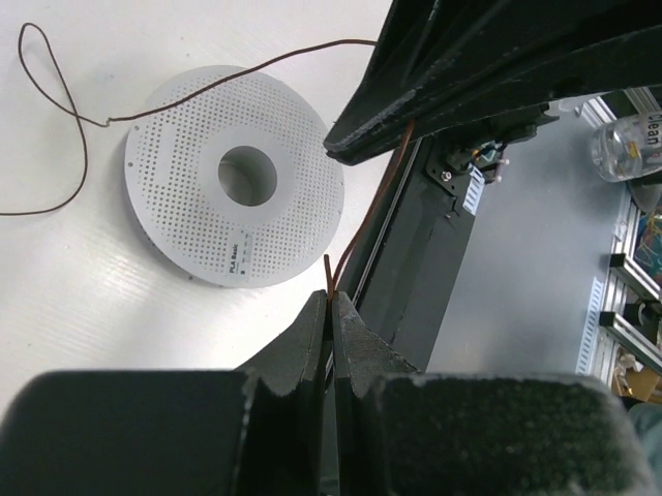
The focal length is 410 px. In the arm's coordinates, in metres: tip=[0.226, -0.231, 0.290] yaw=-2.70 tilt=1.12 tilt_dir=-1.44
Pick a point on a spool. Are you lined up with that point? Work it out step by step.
Spool: pixel (235, 188)
Spot straight below the gripper: (177, 308)
Offset right in the picture ≈ 0.040 m
Offset up in the picture ≈ 0.113 m
Picture right, in the arm's axes = (cos(yaw), sin(yaw)) = (cos(-2.70), sin(-2.70)) = (-0.904, -0.427)
Picture up, in the arm's axes = (-sin(yaw), cos(yaw)) = (0.427, -0.904)
Move = offset right × picture right + offset up × picture up = 0.040 × (-0.904, -0.427) + 0.113 × (0.427, -0.904) = (0.012, -0.119) m
New position = tip + move = (0.226, -0.231) + (0.012, -0.119) = (0.238, -0.350) m
Distance to move = √(0.012² + (-0.119)²) = 0.120 m
Lined up (within 0.02 m)? 0.120 ≥ 0.02, so no
